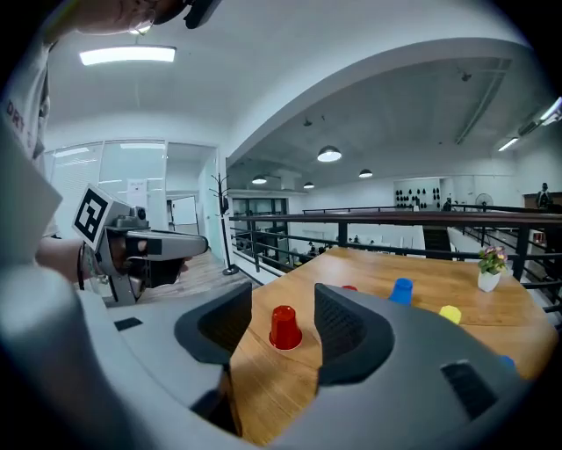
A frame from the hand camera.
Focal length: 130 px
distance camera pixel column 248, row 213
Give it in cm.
589.4 cm.
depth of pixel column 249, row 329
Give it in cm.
26.8 cm.
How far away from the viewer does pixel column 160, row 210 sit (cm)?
161.4 cm.
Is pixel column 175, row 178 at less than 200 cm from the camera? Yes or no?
No.
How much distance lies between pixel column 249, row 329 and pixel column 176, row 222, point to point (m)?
5.028 m.
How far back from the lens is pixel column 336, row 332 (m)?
0.064 m.
